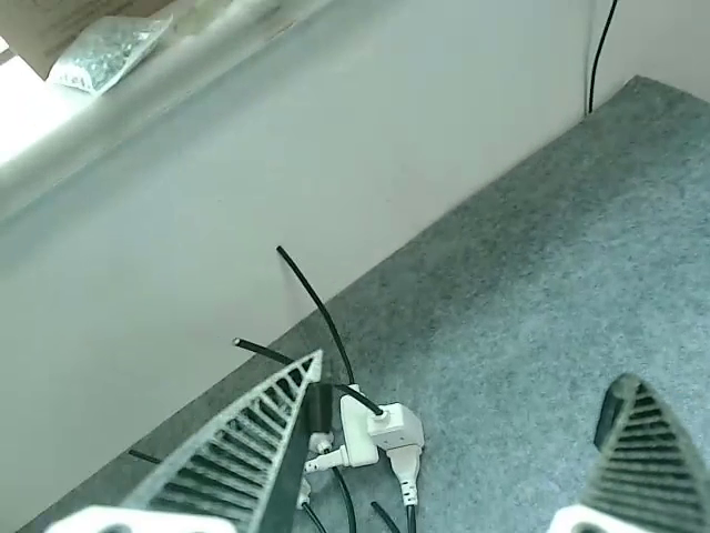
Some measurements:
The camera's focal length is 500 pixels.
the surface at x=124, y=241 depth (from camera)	34.8 centimeters.
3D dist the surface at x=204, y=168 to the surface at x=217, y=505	29.6 centimeters.
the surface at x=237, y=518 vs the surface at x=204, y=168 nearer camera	The surface at x=237, y=518.
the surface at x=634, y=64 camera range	49.2 centimeters.
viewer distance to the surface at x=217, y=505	8.1 centimeters.
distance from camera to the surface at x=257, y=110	33.7 centimeters.
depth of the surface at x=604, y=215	42.9 centimeters.
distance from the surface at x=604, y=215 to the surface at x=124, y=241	38.0 centimeters.
